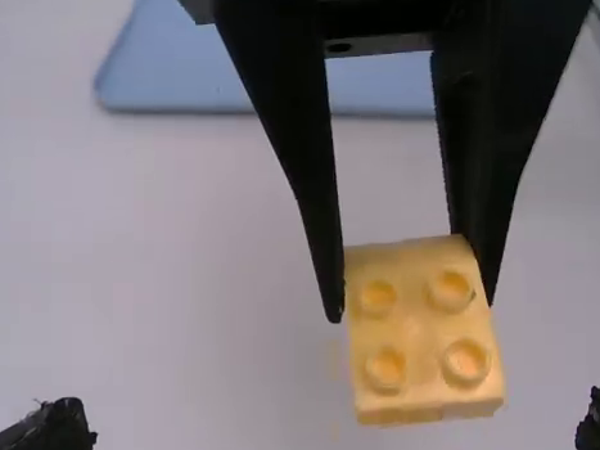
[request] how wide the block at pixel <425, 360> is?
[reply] 1.2 inches
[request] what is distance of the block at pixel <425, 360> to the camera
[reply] 4.2 inches
